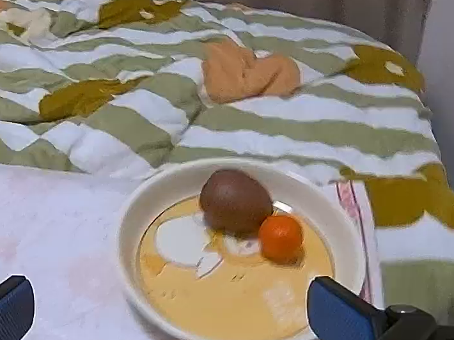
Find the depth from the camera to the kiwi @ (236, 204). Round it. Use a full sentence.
Along the camera's viewing axis, the kiwi @ (236, 204) is 15 inches out.
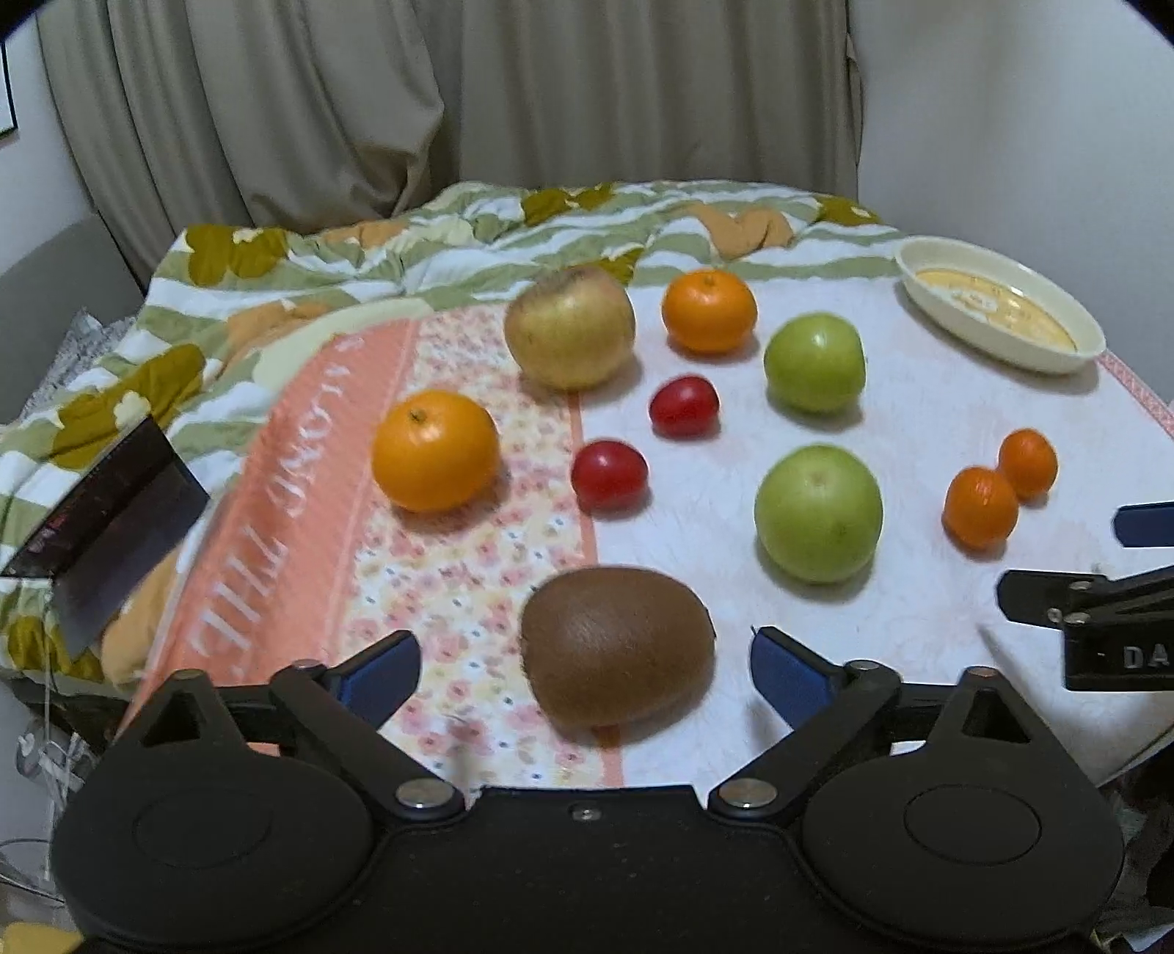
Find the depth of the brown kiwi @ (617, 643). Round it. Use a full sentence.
Along the camera's viewing axis, the brown kiwi @ (617, 643) is 6 inches out.
